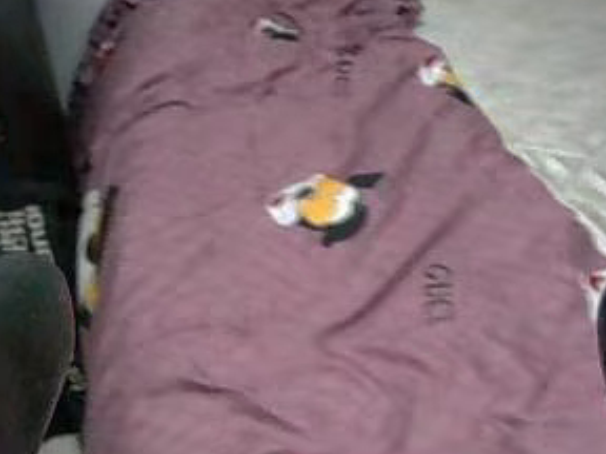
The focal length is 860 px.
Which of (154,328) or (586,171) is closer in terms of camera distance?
(154,328)

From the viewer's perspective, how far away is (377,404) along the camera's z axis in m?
0.60

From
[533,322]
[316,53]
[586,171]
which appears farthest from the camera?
[316,53]

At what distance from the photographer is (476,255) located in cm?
74.3

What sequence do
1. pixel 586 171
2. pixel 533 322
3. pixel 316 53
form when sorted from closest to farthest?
1. pixel 533 322
2. pixel 586 171
3. pixel 316 53

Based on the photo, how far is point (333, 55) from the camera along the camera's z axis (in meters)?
1.15

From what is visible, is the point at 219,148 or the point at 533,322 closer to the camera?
the point at 533,322

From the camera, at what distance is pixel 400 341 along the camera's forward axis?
65.9cm

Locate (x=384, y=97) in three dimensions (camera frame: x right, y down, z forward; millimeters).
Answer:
(97, -155, 1038)

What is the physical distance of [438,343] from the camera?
2.130ft

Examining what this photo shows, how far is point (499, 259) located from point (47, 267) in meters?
0.66

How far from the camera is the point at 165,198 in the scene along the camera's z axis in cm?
89.2

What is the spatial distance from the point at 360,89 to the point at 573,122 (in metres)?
0.25

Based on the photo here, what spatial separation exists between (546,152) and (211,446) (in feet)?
1.75

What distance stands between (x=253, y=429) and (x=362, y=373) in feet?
0.30

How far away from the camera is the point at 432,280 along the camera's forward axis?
0.72 m

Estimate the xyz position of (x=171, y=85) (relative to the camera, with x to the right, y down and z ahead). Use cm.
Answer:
(-16.7, -18.0, 109.2)

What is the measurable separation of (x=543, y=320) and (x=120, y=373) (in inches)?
13.21

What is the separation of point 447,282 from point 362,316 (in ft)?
0.26

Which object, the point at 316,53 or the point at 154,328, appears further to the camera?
the point at 316,53

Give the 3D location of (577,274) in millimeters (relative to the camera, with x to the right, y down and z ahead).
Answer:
(223, 39, 703)

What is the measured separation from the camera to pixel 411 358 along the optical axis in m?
0.64

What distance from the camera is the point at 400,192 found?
0.85 m
